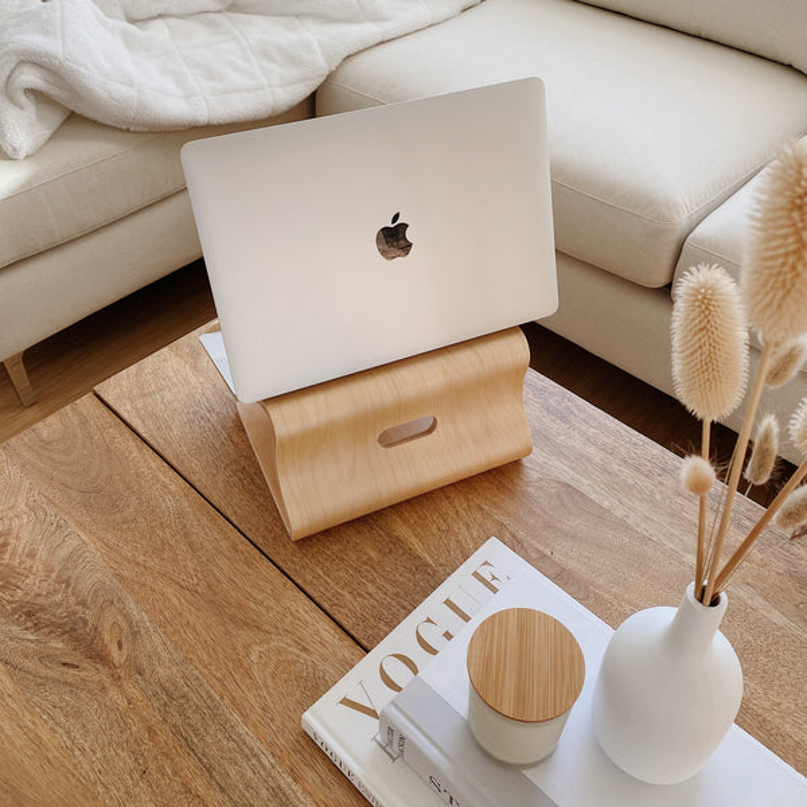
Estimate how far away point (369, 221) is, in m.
0.674
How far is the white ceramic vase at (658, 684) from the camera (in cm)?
47.8
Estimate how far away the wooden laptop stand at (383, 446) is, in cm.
75.2
